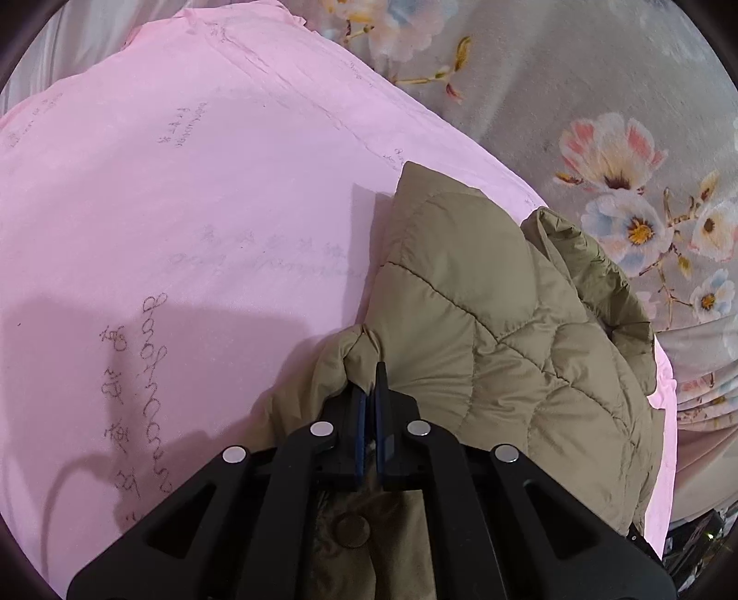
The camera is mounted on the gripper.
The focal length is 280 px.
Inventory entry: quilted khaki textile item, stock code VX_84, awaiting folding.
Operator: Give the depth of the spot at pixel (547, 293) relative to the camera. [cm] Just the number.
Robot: 16.2
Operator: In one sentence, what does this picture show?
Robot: A black gripper is at a quilted olive-khaki fabric item, which lies on a pink sheet with handwriting on it.
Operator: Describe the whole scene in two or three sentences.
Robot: A quilted olive-khaki fabric item lies bunched on a pink sheet that has faint handwriting on it, with a black two-fingered gripper reaching in from the bottom. Beyond the sheet is grey fabric printed with white, blue and pink flowers. Shadows fall across the left side of the sheet.
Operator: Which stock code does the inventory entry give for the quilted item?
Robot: The stock code given is VX_84.
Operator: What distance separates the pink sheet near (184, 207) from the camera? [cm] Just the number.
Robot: 11.7
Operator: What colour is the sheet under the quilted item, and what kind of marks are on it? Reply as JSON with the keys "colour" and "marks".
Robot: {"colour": "pink", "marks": "handwriting"}
